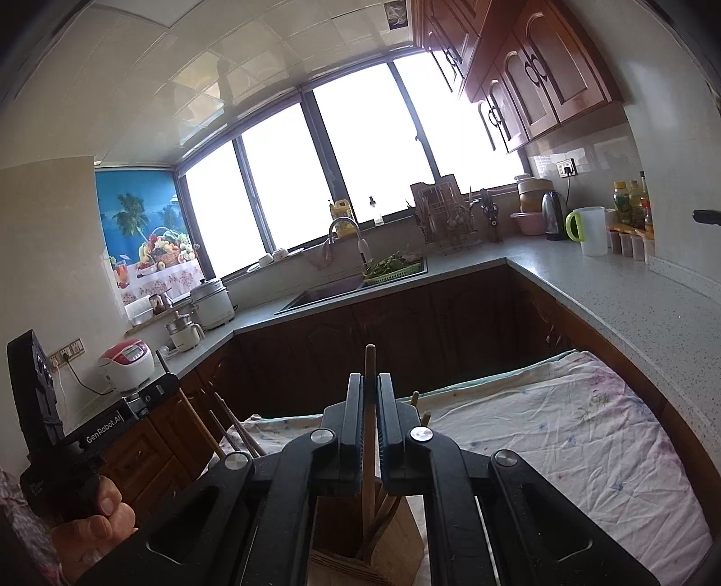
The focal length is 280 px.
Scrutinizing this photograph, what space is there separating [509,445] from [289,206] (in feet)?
6.643

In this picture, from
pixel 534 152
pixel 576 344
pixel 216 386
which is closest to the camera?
pixel 576 344

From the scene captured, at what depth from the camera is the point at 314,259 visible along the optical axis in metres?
1.790

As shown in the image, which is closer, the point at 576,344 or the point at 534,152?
the point at 576,344

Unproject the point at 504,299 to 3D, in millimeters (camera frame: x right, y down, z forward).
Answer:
(599, -42, 1104)

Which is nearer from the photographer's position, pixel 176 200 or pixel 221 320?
pixel 221 320

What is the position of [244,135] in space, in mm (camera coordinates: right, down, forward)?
(-991, -1410, 1779)

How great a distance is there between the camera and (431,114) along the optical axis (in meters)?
1.515

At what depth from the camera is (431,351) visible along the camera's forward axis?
1.262m

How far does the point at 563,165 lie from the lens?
104.9 cm

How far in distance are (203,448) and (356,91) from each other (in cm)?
237.1

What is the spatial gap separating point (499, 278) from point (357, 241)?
0.905 metres

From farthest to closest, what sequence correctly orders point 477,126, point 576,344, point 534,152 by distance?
1. point 477,126
2. point 534,152
3. point 576,344

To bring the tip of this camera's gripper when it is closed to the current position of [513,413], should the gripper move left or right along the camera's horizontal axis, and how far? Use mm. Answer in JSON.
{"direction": "right", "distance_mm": 231}

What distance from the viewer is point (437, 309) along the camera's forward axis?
1187 millimetres

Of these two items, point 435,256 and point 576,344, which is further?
point 435,256

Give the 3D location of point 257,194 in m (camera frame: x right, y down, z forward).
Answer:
(-0.852, -0.903, 1.929)

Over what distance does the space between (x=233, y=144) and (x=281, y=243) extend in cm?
97.3

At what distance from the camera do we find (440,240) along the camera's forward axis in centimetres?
145.7

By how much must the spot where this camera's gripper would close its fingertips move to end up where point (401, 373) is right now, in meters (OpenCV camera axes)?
(0.171, 0.278, 1.201)

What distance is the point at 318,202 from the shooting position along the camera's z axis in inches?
73.87

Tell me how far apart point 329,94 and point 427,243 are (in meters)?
1.359

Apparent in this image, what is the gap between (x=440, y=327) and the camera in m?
1.212

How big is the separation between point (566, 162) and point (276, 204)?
6.421 ft

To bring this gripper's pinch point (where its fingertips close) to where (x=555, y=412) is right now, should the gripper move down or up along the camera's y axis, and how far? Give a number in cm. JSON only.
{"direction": "down", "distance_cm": 12.1}

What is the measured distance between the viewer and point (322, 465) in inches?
2.81

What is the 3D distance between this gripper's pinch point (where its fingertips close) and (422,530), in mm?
259
